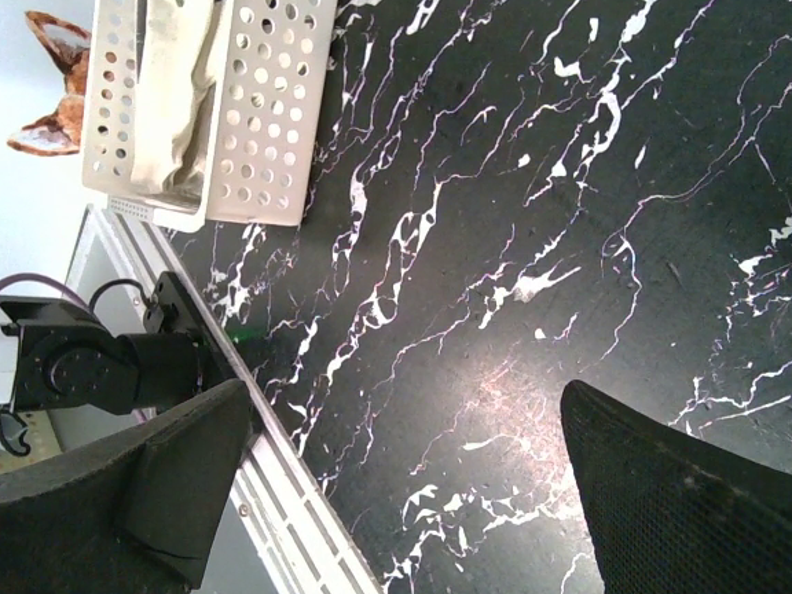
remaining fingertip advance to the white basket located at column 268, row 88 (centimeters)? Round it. Something like 25 cm.
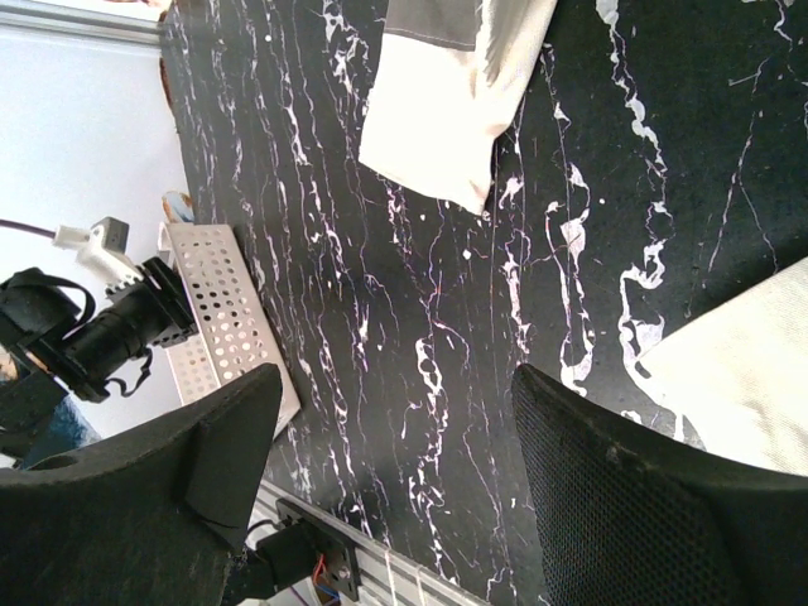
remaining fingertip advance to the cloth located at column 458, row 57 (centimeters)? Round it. Something like 21 cm.
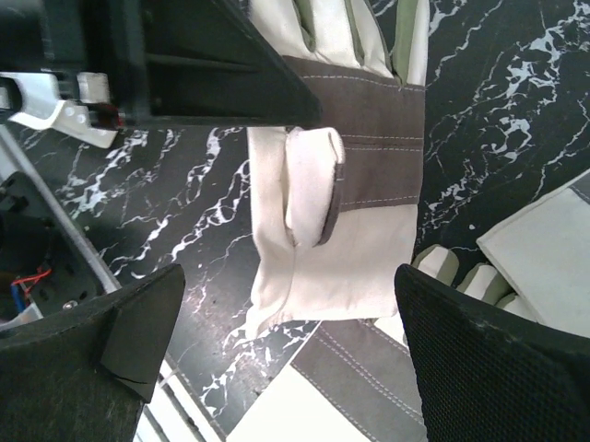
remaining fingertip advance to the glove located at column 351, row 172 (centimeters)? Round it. Something like 7 cm.
